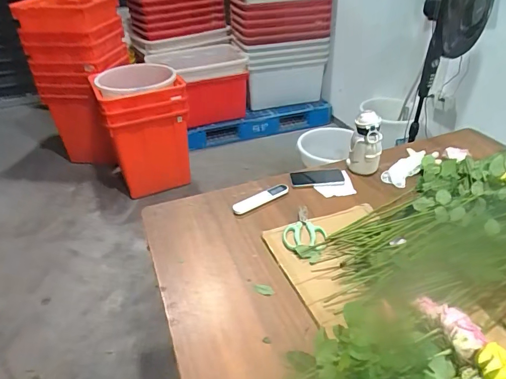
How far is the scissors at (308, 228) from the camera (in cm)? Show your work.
Edges: (288, 249), (318, 225)
Actual size across the view: about 9.2 cm
Apparent size = sqrt((318 - 288)^2 + (249 - 225)^2) = 38 px
Focal length: about 390 px
Depth = focal length * actual size / apparent size = 390 * 9.2 / 38 = 94.4 cm
